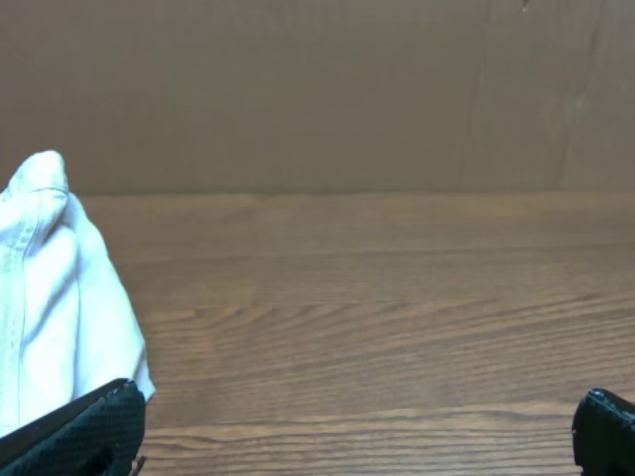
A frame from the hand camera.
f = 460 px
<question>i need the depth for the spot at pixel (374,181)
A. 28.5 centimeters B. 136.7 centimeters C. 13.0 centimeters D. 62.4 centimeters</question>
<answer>D</answer>
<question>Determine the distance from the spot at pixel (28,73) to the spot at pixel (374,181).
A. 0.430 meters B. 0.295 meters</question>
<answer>A</answer>
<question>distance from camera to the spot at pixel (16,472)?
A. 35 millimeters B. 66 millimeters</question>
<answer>B</answer>
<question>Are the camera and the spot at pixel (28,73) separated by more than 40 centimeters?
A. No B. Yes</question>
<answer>B</answer>
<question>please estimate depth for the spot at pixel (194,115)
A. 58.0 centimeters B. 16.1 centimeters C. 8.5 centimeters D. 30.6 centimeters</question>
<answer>A</answer>
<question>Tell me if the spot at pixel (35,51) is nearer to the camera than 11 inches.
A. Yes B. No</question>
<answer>B</answer>
